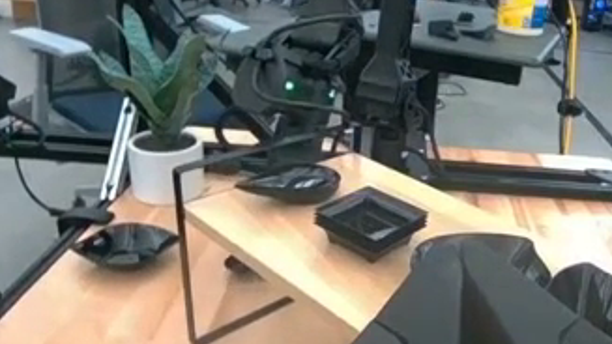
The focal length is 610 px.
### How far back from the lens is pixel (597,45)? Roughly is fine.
551 cm

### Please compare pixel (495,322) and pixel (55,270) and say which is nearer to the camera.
Pixel (495,322)

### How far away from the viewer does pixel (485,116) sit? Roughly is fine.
350 cm

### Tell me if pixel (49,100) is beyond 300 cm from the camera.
No

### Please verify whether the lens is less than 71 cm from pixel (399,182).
Yes

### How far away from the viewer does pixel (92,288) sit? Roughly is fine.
66 cm

